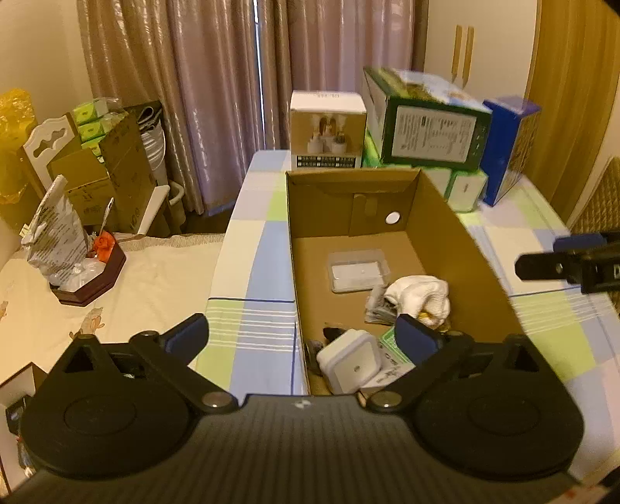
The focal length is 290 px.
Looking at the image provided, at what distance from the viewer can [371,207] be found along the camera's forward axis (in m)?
0.447

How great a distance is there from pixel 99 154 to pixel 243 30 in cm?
87.6

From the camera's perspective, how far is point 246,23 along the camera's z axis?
1.034 m

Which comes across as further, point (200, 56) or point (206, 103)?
point (206, 103)

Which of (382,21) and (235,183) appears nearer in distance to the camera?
(382,21)

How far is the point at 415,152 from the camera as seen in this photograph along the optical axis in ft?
1.507

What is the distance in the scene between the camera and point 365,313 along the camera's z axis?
0.379m

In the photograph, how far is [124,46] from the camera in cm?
105.9

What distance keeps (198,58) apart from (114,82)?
1.883 ft

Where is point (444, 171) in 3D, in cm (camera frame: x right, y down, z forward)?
(26.1, -13.6, 47.5)

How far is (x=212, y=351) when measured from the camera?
1.112ft

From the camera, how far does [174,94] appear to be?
4.034ft

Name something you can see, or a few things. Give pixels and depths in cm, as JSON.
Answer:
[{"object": "cardboard box", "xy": [469, 248], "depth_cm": 30.3}, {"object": "white cloth", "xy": [421, 295], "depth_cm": 30.4}]

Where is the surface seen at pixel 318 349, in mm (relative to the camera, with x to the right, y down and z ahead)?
(18, 114, 300)

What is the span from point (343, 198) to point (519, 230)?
0.416 m

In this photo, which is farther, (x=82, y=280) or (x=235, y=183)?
(x=235, y=183)

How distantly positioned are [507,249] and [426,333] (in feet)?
1.624

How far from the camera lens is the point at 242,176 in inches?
65.68
